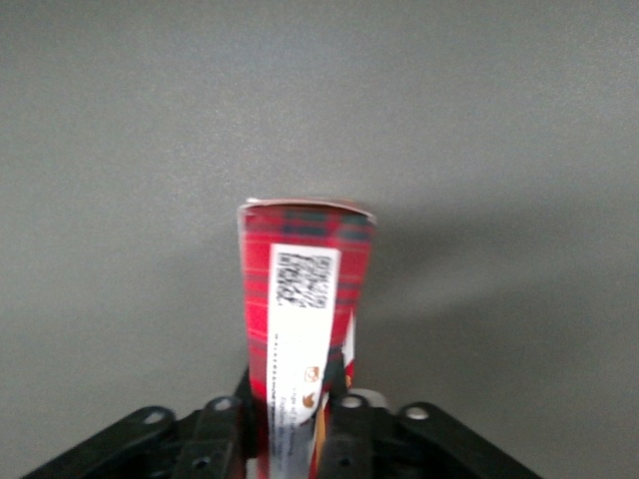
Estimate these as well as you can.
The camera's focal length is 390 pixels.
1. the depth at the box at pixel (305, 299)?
0.123 m
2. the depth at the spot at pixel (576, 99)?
0.199 m
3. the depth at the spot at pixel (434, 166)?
0.206 m
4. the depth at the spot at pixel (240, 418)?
0.113 m
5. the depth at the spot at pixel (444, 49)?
0.198 m
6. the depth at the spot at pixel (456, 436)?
0.098 m
